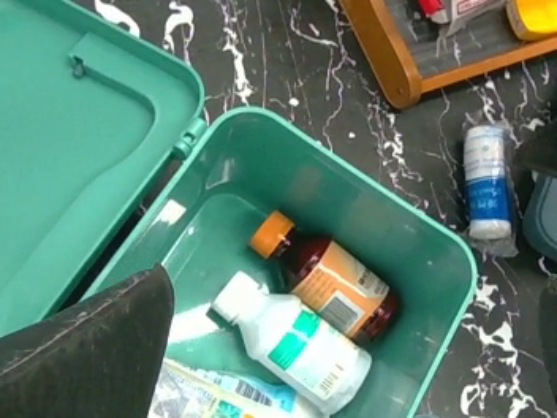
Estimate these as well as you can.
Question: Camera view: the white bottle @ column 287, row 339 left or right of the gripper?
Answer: Left

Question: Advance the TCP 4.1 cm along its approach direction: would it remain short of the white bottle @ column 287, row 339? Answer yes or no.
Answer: Yes

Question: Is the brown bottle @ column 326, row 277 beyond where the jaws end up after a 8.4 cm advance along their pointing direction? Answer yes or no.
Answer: Yes

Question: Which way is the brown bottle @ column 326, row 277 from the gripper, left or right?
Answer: Left

